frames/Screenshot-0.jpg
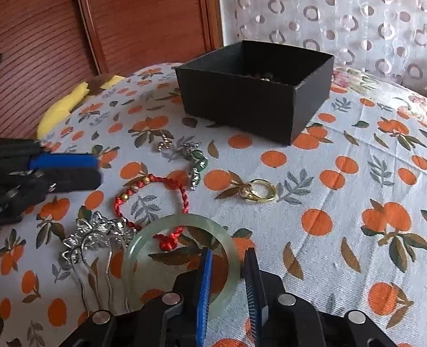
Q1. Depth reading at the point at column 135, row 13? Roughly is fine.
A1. 0.78 meters

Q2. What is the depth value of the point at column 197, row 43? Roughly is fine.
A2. 1.18 meters

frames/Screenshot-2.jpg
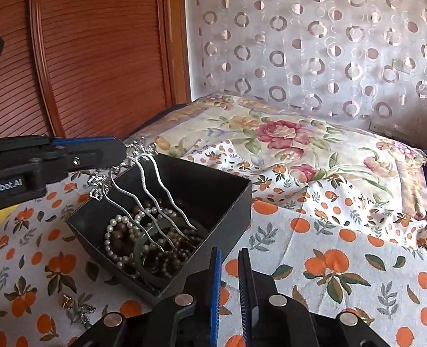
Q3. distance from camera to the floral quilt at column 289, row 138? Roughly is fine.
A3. 0.98 meters

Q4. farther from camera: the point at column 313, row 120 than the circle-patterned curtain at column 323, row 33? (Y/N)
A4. N

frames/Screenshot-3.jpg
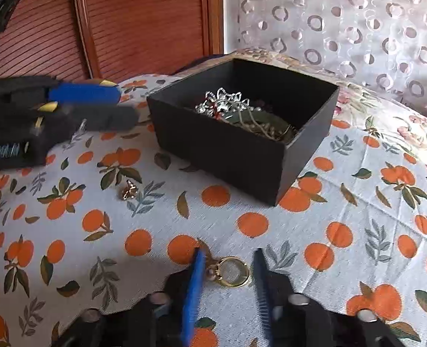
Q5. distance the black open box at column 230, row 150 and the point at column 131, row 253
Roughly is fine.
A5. 0.10 meters

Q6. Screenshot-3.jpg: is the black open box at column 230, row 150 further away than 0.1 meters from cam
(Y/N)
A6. Y

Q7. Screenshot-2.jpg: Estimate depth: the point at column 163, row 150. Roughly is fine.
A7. 0.86 meters

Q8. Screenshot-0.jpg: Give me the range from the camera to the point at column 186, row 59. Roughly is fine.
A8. 1.16 meters

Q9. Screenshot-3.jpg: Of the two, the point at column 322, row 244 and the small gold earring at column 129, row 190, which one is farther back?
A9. The small gold earring at column 129, row 190

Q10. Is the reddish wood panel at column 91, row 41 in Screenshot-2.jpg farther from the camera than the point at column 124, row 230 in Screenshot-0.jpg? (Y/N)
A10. Y

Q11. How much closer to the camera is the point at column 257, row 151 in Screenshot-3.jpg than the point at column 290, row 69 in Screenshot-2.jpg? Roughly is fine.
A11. 1.59 meters

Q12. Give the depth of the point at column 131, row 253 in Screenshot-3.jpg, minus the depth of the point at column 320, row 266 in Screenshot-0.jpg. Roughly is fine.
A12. 0.03 meters

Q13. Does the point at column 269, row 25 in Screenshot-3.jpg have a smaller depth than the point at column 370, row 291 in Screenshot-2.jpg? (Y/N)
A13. N

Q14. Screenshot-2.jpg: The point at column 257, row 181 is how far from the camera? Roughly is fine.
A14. 0.68 meters

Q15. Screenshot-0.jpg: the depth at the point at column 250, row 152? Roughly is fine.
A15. 0.19 meters

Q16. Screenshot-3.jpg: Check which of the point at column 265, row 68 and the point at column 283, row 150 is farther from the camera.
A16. The point at column 265, row 68

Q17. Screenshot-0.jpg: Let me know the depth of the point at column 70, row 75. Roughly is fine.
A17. 0.71 meters

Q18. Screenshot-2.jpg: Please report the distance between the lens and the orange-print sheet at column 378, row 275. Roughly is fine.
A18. 0.16 meters

